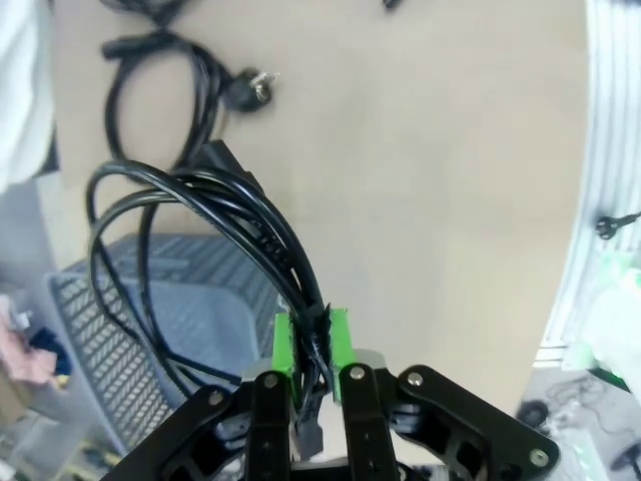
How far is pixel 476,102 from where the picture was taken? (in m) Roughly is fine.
About 0.29 m from the camera.
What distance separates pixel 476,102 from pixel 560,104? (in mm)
My estimate is 89 mm.
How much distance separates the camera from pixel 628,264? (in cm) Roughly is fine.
45 cm or so.
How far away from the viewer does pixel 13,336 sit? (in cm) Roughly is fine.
Estimated at 169 cm.
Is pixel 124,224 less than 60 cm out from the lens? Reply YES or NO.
YES
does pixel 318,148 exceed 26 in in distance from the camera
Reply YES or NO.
NO
